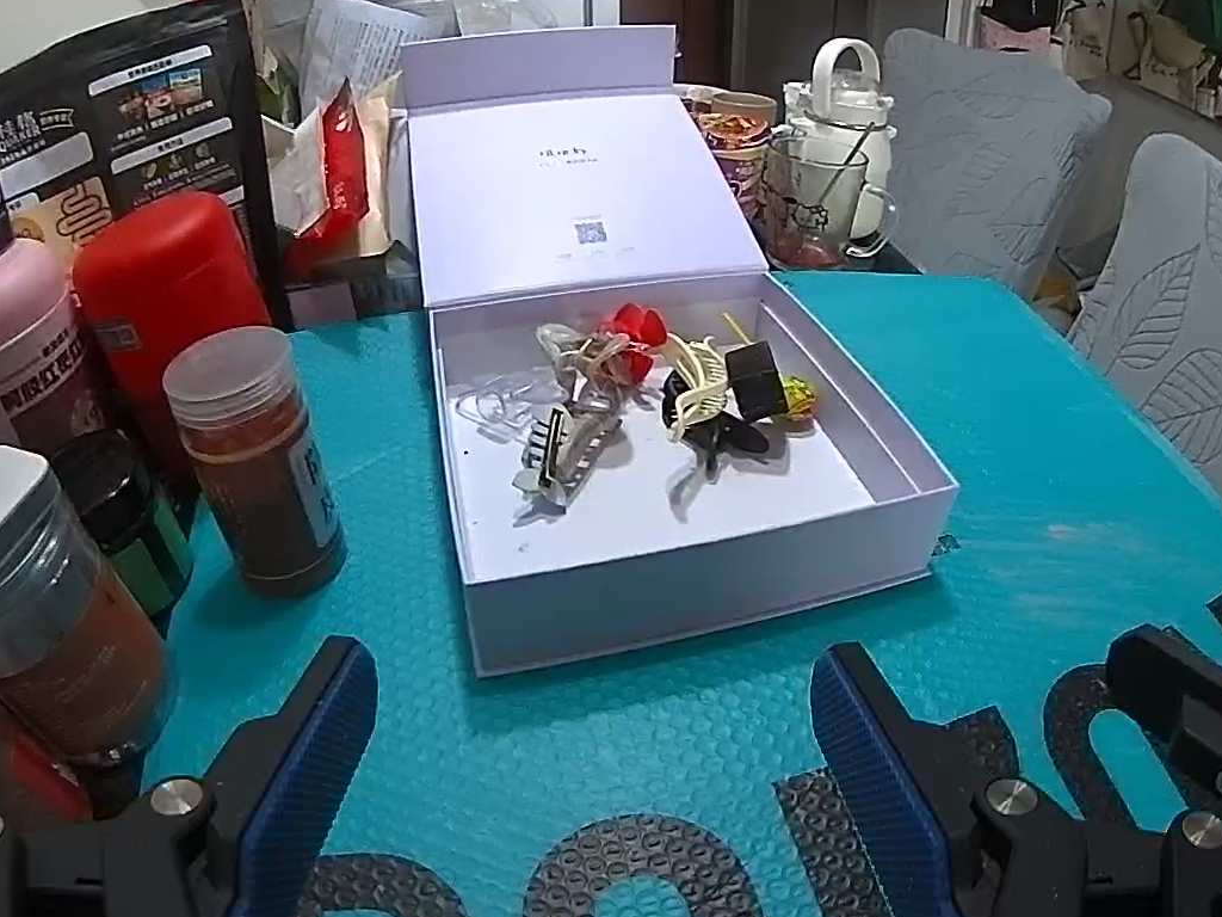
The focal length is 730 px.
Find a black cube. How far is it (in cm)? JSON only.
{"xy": [755, 376], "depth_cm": 37.6}
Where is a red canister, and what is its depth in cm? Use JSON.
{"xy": [172, 326], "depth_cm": 33.4}
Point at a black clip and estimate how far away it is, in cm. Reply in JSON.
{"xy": [727, 439], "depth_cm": 40.5}
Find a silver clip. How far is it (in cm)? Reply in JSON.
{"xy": [572, 457], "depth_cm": 37.6}
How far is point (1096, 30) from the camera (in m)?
1.503
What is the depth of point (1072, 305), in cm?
166.5
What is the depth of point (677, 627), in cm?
30.6
